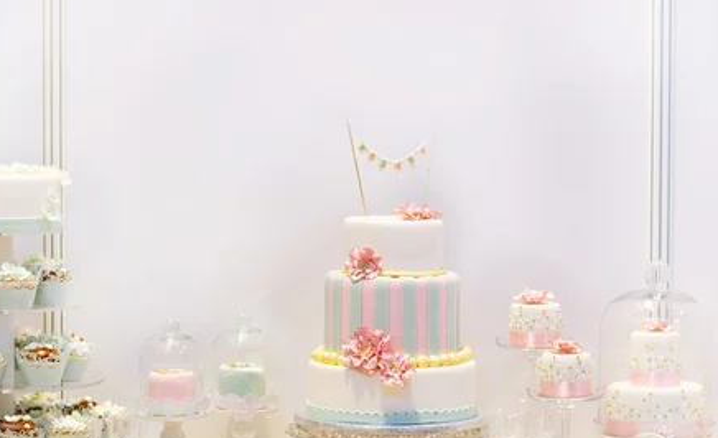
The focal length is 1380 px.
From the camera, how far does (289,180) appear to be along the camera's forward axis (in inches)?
171

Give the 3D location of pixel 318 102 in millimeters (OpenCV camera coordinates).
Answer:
(-127, -365, 4350)

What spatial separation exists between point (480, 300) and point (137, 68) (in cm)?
131

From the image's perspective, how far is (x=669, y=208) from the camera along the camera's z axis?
4.34m

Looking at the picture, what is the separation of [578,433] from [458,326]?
0.63m

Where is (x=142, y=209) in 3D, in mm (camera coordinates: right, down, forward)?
(-685, -29, 4367)

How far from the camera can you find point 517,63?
14.2 feet

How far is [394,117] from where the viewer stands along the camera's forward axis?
4.34 meters

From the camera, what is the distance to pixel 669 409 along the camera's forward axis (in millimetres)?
3985

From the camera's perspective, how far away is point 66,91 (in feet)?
14.3

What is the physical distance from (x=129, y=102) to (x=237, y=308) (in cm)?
73

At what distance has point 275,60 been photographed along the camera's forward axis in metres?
4.35

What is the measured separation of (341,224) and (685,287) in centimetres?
111

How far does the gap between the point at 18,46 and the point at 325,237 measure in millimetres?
1135

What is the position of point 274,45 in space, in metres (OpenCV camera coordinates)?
(-0.27, -0.55, 4.35)

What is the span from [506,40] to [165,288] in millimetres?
1332

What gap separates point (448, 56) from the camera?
171 inches

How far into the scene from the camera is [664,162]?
14.2ft
